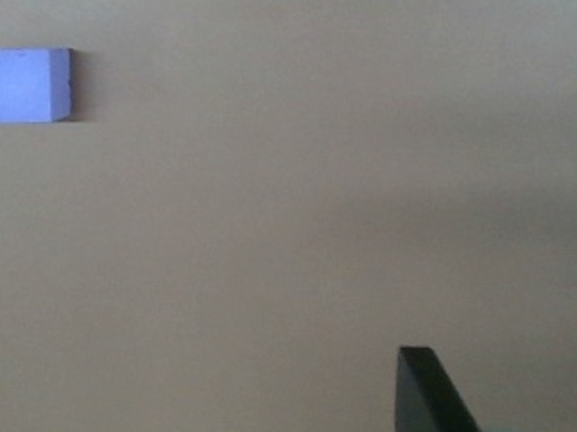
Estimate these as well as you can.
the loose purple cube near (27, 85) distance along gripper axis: 412 millimeters.
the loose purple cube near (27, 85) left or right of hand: Left.
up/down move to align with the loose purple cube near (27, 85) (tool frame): Up 55 millimeters.
